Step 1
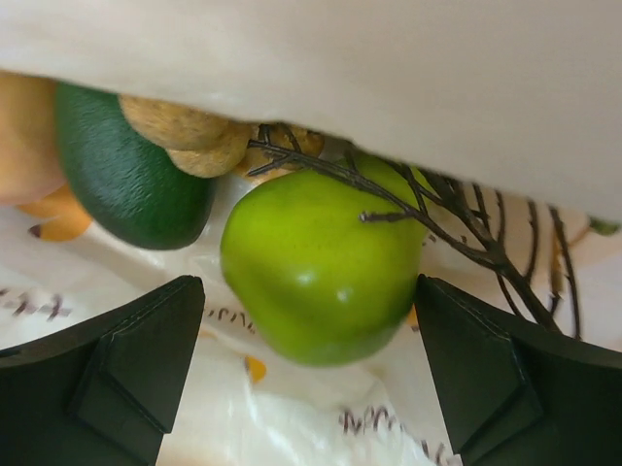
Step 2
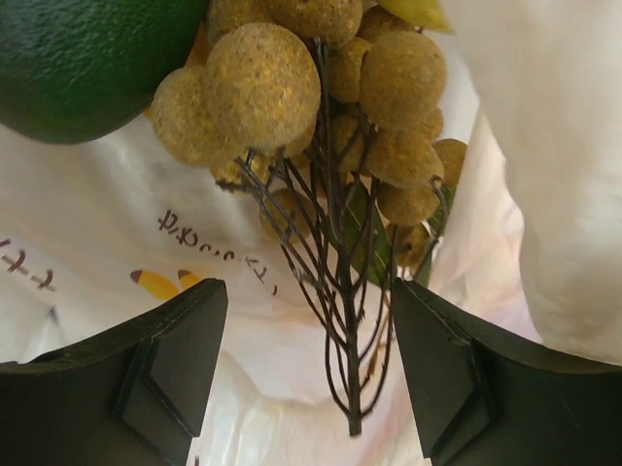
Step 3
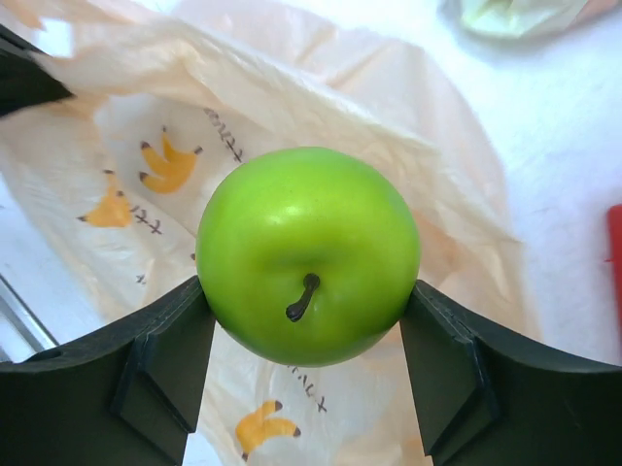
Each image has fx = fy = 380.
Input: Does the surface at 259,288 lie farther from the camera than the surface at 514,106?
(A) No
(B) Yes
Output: A
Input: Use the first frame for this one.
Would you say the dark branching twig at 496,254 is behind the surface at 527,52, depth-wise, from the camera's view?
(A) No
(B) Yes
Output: B
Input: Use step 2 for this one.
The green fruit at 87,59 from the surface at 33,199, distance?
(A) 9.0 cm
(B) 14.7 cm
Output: A
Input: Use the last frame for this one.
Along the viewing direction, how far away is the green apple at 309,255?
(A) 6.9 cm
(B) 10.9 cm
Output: B
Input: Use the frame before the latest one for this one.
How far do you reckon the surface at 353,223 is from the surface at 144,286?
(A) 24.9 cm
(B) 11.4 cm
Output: B
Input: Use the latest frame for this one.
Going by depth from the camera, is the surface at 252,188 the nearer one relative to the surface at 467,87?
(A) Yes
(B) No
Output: A
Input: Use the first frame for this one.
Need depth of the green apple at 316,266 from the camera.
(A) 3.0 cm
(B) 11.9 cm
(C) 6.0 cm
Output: B
